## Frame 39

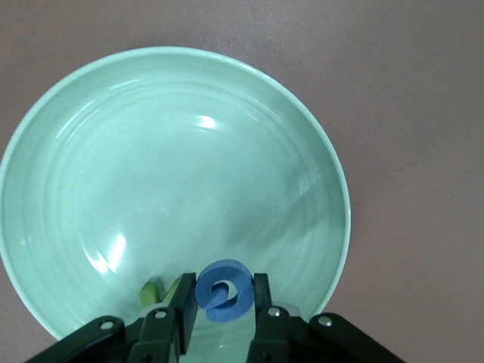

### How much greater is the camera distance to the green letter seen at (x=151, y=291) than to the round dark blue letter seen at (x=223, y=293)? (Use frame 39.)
0.040 m

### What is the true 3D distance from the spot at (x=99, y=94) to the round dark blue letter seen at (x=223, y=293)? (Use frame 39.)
0.125 m

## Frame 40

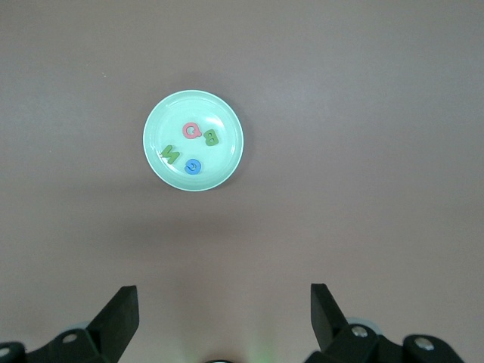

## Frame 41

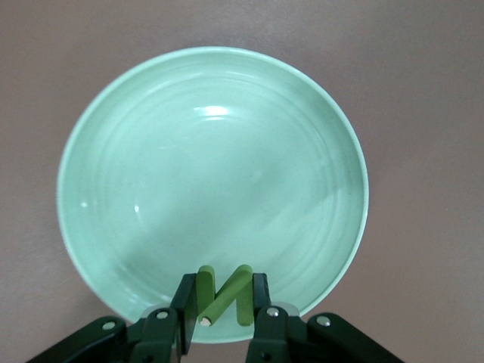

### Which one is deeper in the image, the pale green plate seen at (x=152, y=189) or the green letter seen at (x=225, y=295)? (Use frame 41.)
The pale green plate

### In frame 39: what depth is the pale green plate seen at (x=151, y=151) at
0.177 m

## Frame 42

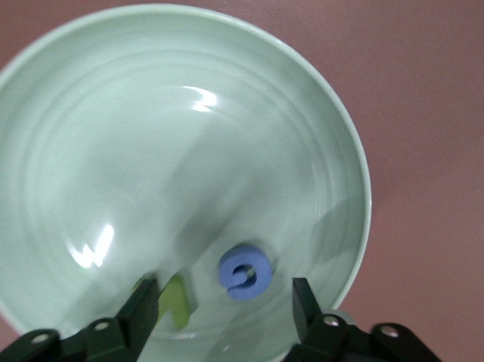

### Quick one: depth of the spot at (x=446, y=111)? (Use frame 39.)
0.180 m

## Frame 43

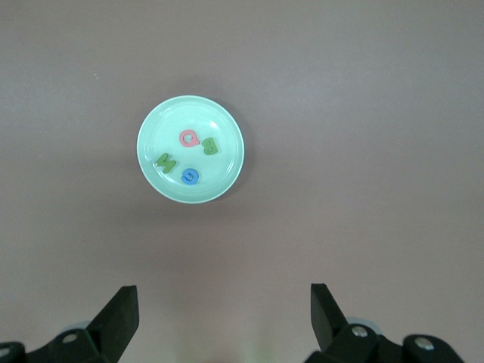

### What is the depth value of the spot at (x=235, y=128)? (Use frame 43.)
0.533 m

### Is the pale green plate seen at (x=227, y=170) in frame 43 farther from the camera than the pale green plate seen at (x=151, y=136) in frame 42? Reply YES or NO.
YES

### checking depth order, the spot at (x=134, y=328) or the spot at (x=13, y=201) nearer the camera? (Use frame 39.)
The spot at (x=134, y=328)

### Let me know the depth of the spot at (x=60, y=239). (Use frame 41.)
0.211 m

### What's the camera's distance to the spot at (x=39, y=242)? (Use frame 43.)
0.616 m

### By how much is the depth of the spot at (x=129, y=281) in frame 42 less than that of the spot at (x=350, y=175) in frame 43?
0.387 m

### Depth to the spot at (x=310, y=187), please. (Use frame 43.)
0.568 m

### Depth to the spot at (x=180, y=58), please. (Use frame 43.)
0.528 m

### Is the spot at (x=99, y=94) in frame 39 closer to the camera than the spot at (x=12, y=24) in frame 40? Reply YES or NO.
YES

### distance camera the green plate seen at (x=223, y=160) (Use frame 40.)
0.603 m

